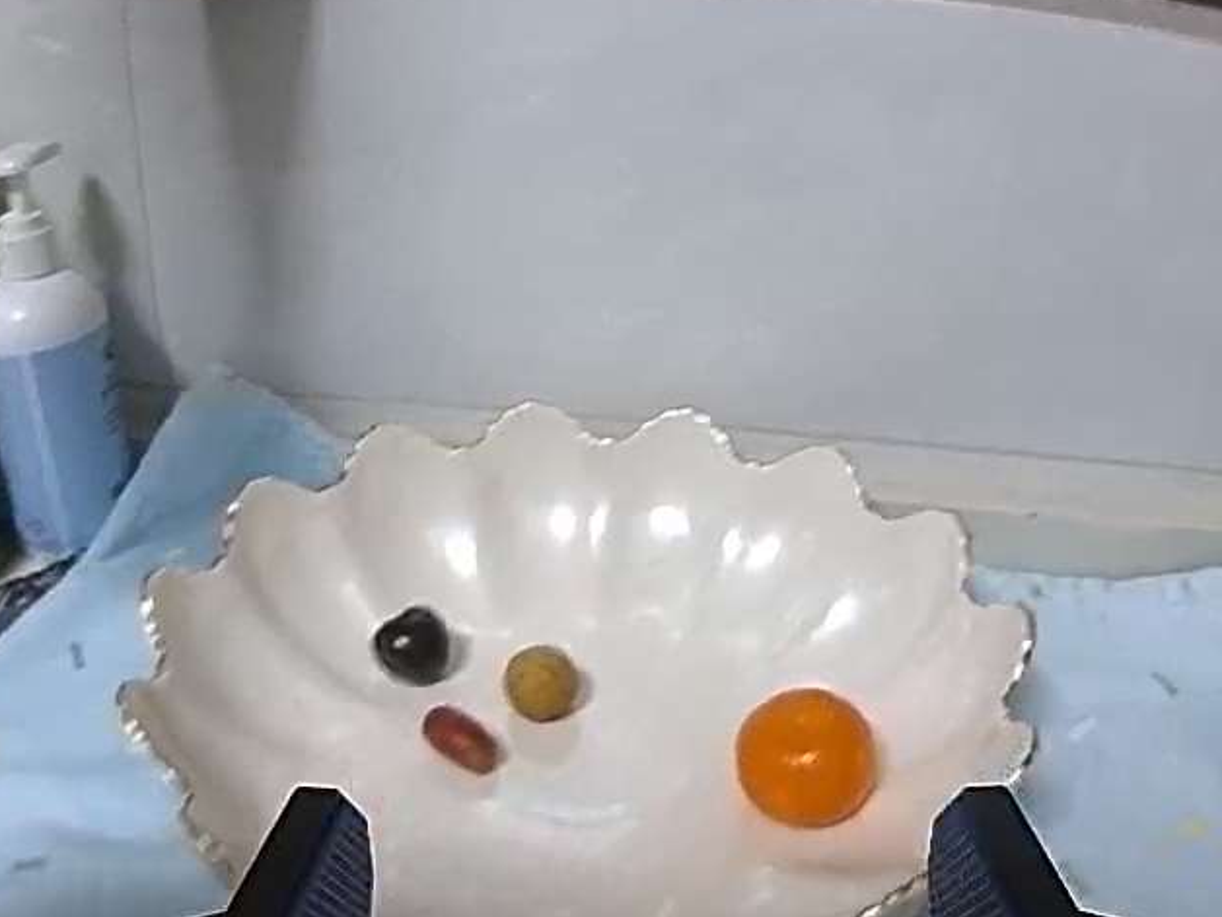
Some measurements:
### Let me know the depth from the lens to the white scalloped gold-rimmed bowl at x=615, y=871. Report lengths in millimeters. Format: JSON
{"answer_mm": 355}

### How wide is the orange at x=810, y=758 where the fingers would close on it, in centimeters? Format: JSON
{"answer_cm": 4.3}

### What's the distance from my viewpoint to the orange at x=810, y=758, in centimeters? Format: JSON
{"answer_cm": 35.7}

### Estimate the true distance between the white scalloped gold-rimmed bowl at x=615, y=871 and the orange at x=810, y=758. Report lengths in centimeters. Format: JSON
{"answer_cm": 6.9}

